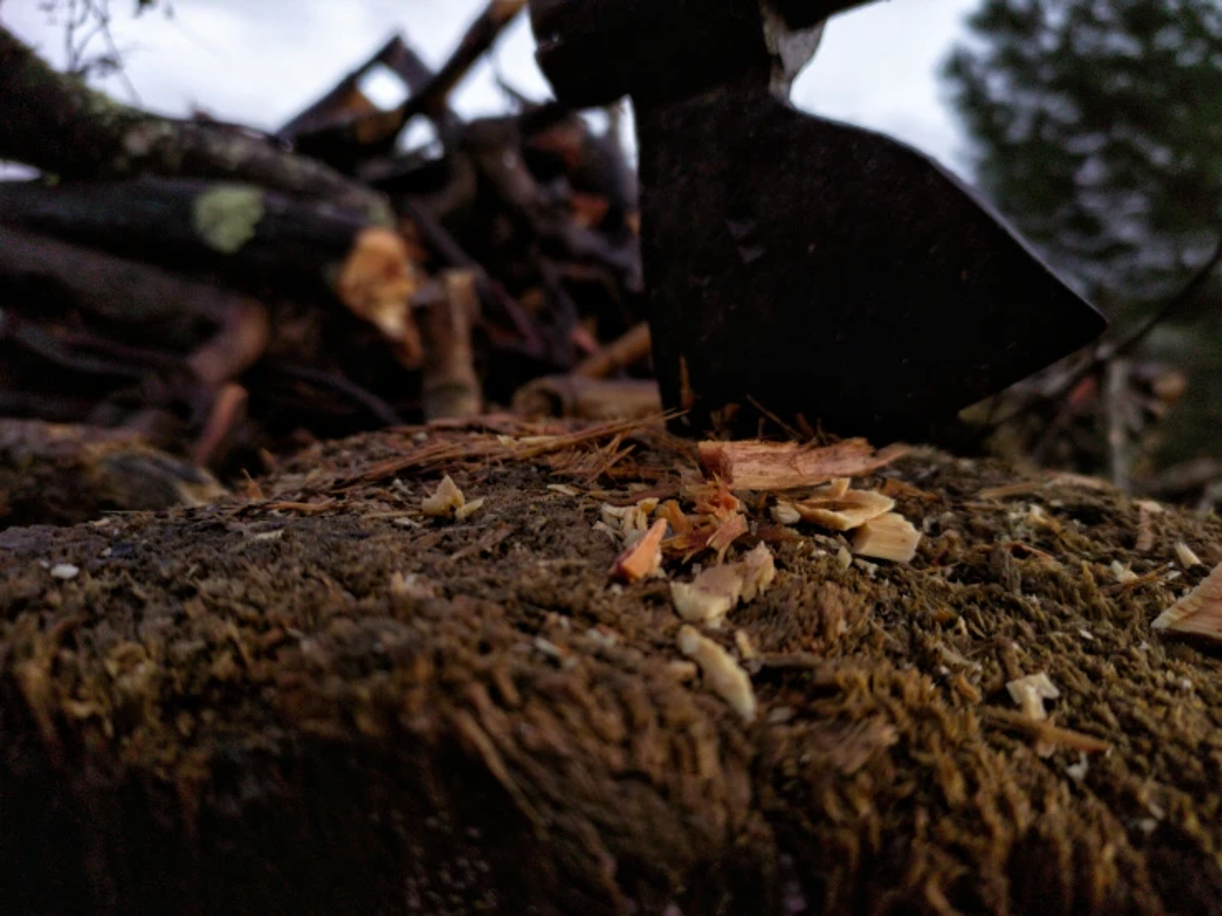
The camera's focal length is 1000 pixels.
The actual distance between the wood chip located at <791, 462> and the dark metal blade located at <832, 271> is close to 6 centimeters.
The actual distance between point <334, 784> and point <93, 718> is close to 5 centimeters.
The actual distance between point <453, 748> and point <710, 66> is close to 22 centimeters.
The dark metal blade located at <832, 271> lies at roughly 30 centimeters from the camera.
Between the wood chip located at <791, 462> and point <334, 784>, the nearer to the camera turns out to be point <334, 784>.
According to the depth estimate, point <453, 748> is 18 centimeters from the camera.
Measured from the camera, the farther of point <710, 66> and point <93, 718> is point <710, 66>.
